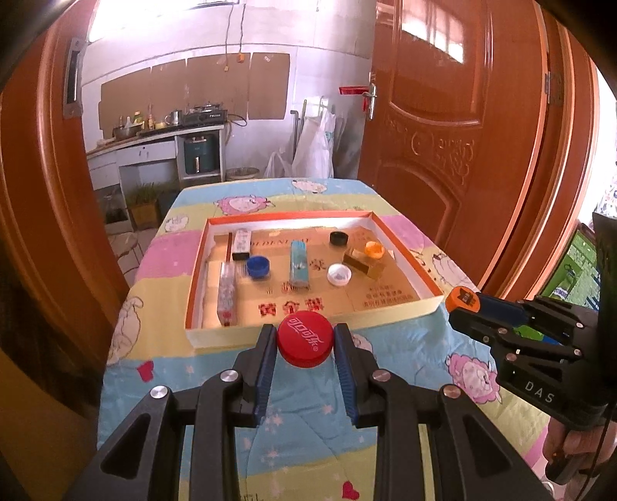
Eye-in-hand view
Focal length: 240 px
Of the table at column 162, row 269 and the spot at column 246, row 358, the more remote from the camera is the table at column 162, row 269.
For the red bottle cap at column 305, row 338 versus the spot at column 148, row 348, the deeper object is the spot at column 148, row 348.
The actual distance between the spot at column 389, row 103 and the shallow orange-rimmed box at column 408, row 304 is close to 94.1 centimetres.
